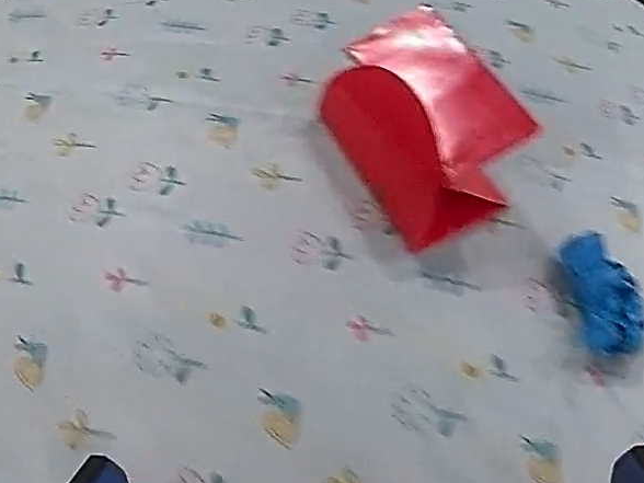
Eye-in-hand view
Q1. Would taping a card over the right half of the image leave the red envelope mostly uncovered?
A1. no

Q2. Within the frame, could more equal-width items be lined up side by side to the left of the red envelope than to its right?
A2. yes

